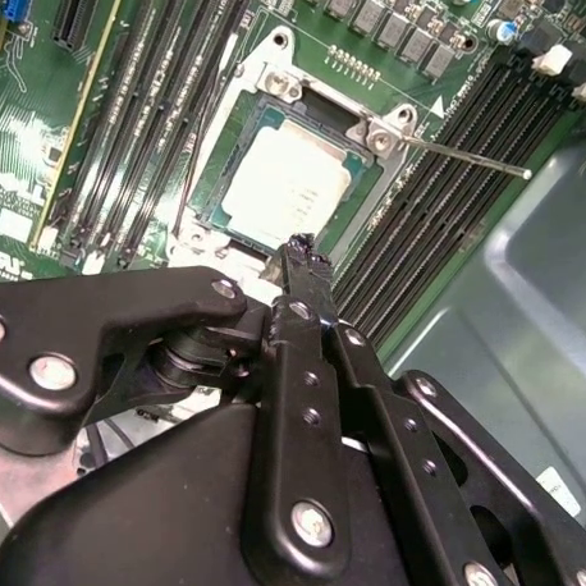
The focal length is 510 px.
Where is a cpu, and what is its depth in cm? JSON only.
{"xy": [283, 188], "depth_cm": 20.2}
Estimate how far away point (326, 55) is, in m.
0.19
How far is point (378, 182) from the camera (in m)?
0.21
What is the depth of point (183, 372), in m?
0.11
